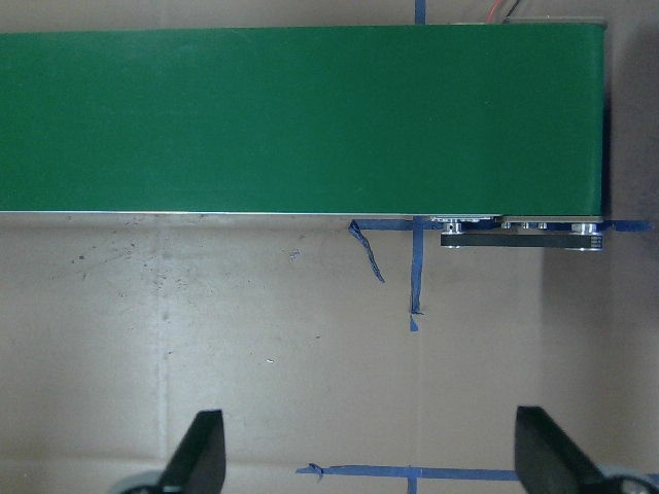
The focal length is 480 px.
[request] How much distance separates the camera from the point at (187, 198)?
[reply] 390 mm
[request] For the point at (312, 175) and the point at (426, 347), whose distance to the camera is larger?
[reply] the point at (426, 347)
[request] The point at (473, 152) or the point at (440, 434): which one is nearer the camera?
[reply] the point at (473, 152)
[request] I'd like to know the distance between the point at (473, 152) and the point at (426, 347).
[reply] 191 mm
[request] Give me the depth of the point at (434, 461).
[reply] 461 mm
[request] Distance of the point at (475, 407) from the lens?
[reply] 457 mm
